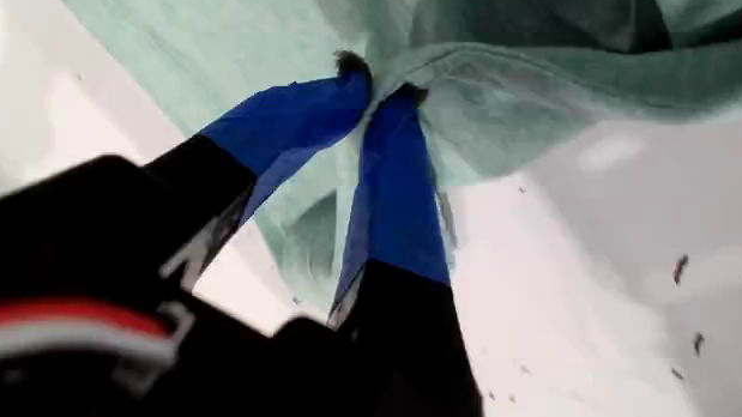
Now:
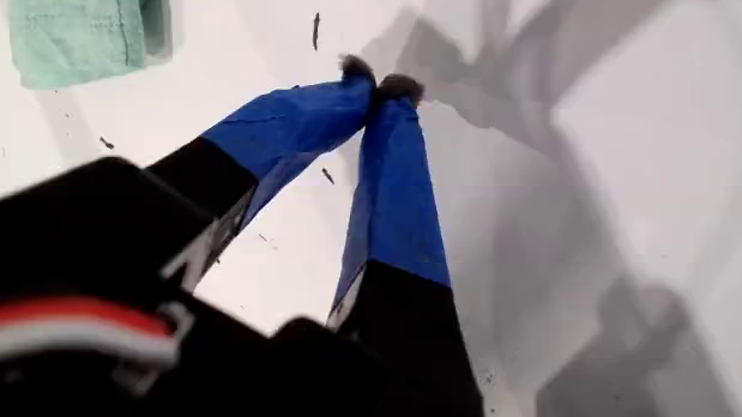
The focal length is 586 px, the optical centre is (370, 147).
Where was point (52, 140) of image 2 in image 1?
[240, 259]
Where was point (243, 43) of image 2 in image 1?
[571, 259]
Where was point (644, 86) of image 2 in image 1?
out of view
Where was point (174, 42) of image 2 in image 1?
[459, 238]
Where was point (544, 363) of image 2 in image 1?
out of view
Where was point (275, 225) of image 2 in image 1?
[597, 383]
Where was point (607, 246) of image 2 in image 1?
out of view
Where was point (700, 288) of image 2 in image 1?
out of view
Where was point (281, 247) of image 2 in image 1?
[602, 396]
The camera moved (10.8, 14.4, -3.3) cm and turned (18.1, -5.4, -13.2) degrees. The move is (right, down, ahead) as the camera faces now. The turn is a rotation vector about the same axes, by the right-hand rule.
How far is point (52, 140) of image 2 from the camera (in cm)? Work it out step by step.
In image 1: (240, 259)
Lens distortion: small
With the camera's turn undone = (240, 259) rotated by (-18.1, 5.4, 13.2) degrees = (239, 433)
Disparity in y = 433 - 140 = 293 px
Pixels from centre = 433 - 147 = 286 px
Depth = (focal length · move down - pixels from centre · move ahead) / disparity = (586 · 14.4 - 286 · (-3.3)) / 293 = (8438.4 - (-943.8)) / 293 = 9382.2 / 293 = 32.0 cm
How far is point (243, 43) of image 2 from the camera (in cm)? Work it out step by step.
In image 1: (571, 259)
Lens distortion: small
With the camera's turn undone = (571, 259) rotated by (-18.1, 5.4, 13.2) degrees = (607, 540)
Disparity in y = 540 - 43 = 497 px
Pixels from centre = 540 - 147 = 393 px
Depth = (focal length · move down - pixels from centre · move ahead) / disparity = (586 · 14.4 - 393 · (-3.3)) / 497 = (8438.4 - (-1296.9)) / 497 = 9735.3 / 497 = 19.6 cm
